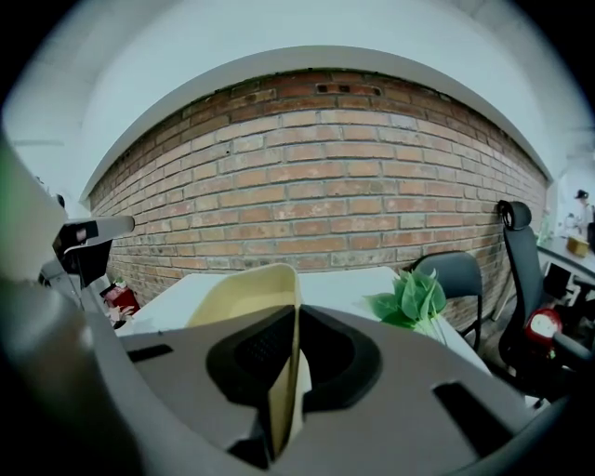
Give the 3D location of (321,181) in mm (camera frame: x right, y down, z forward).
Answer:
(71, -164, 403)

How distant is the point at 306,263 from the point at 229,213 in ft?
1.032

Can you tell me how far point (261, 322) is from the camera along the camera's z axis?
0.252ft

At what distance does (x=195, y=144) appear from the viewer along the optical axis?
15.65 inches

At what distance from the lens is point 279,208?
0.432m

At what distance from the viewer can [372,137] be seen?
0.354m

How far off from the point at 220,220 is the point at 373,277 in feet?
1.774

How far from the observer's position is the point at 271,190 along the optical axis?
0.420m

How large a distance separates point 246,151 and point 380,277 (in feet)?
1.905

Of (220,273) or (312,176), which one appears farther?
(220,273)

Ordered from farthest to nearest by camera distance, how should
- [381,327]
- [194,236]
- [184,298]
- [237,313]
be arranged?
[194,236] → [184,298] → [237,313] → [381,327]

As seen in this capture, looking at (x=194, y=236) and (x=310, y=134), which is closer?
(x=310, y=134)

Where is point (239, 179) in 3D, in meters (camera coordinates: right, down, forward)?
(-0.189, -0.183, 0.419)

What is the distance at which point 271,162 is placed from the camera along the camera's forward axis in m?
0.400

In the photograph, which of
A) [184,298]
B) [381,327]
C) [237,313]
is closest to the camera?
[381,327]

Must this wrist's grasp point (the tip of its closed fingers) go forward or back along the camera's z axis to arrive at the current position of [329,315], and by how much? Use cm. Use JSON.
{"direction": "back", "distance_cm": 1.9}

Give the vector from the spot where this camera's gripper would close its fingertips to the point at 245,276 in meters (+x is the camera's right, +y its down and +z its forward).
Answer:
(-0.052, -0.007, 0.045)

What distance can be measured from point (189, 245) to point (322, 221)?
535mm

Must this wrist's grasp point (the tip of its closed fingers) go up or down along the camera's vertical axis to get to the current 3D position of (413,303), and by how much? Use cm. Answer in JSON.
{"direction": "down", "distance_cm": 6.6}

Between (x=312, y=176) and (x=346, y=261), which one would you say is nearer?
(x=312, y=176)

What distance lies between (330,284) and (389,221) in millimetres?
280

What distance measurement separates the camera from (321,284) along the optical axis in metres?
0.396

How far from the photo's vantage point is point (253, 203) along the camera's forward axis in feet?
1.424

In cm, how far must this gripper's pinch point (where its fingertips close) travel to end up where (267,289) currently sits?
5.7

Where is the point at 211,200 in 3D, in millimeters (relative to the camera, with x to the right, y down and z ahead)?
(-304, -127, 443)

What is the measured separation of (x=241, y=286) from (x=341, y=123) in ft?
1.629

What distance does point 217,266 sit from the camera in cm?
50.3
